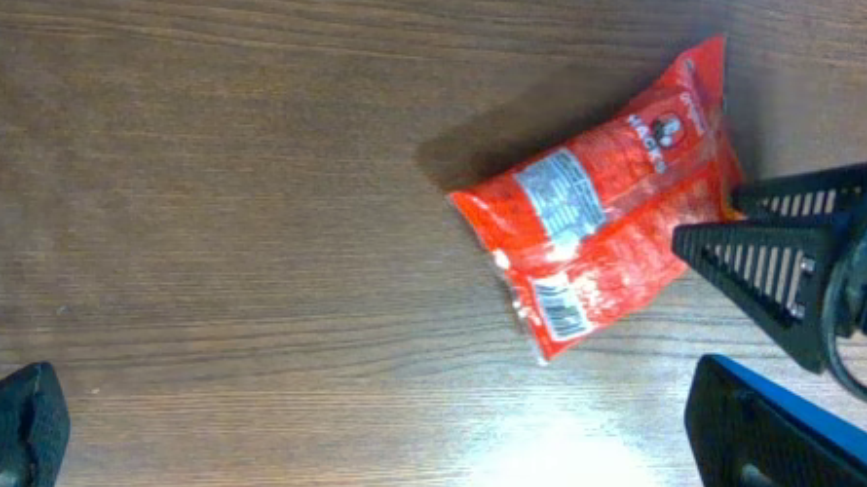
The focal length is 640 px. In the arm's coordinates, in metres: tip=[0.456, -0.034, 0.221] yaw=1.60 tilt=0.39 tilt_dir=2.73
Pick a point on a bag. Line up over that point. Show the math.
Bag: pixel (571, 217)
Going straight down, the gripper lands at: (301, 191)
Gap right in the picture ≈ 0.130 m
Gap up in the picture ≈ -0.010 m
Picture right, in the arm's axes = (cos(yaw), sin(yaw)) = (cos(1.60), sin(1.60)) = (-0.029, 1.000)
Picture up, in the arm's axes = (-sin(yaw), cos(yaw)) = (-1.000, -0.029)
Move = gap right × picture right + gap up × picture up = 0.130 × (-0.029, 1.000) + (-0.010) × (-1.000, -0.029) = (0.006, 0.130) m
New position = tip + move = (0.456, -0.034) + (0.006, 0.130) = (0.462, 0.096) m
Length of the move = √(0.006² + 0.130²) = 0.130 m
Lined up before moving (within 0.02 m)? 0.130 ≥ 0.02, so no
